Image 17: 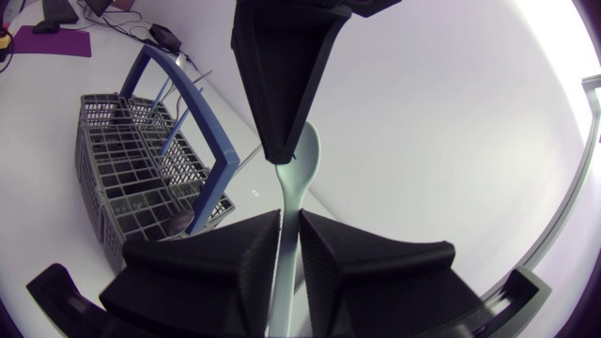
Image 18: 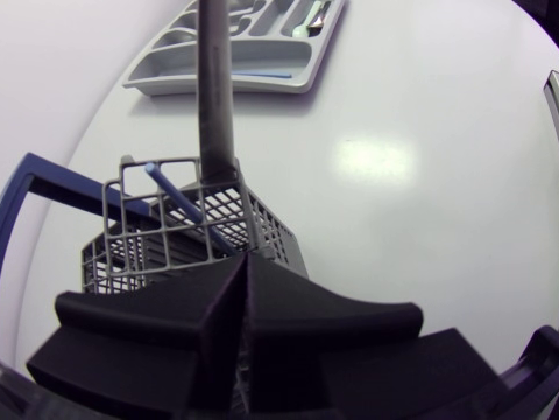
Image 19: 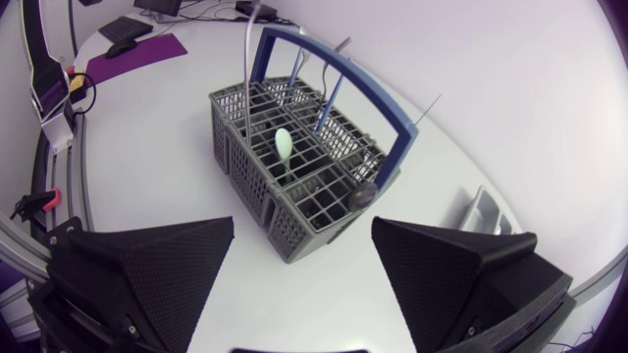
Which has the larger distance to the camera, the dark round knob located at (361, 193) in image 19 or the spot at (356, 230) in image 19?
The spot at (356, 230) in image 19

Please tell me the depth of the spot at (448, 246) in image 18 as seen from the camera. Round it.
19 centimeters

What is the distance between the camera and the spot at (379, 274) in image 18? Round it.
21 centimeters

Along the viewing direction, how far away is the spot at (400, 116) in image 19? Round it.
15 centimeters

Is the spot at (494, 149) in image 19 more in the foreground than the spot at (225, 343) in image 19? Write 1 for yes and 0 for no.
0

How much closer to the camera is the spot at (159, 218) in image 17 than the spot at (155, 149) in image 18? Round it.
20 centimeters

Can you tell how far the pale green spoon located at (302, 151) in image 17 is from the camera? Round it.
12 centimeters

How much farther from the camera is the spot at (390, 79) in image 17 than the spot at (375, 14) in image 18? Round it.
31 centimeters

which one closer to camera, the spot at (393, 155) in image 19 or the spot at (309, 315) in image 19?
The spot at (393, 155) in image 19

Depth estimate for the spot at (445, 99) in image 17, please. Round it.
56 centimeters

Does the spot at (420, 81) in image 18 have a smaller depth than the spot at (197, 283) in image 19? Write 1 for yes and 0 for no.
0

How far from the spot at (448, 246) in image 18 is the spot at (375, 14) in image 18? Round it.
36 centimeters

